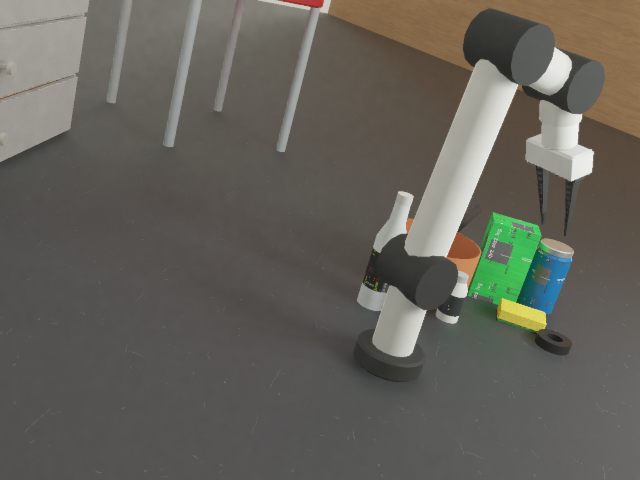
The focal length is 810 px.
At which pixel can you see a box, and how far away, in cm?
[504, 259], 170.0 cm

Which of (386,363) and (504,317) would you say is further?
(504,317)

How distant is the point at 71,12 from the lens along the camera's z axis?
1.876 metres

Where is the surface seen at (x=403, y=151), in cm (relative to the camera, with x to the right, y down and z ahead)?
(29.3, -31.1, 283.3)

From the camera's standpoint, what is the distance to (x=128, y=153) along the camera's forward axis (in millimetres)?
2042

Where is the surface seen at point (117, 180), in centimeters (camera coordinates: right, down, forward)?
(-46.3, -13.6, 184.4)

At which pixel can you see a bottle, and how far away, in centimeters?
(454,301), 156.8 centimeters

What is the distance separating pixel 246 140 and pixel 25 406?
151.8 centimetres

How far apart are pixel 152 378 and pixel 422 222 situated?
469 mm

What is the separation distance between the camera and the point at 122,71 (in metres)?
2.863

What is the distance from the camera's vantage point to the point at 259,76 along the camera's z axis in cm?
343.0

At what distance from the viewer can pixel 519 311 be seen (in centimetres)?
165.4

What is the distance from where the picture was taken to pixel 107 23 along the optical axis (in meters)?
3.669

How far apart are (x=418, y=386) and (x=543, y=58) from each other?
550 mm

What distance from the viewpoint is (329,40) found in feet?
16.855

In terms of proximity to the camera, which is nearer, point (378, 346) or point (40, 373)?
point (40, 373)

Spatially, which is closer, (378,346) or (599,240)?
(378,346)

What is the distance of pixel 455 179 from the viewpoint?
1224mm

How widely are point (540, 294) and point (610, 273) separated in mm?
524
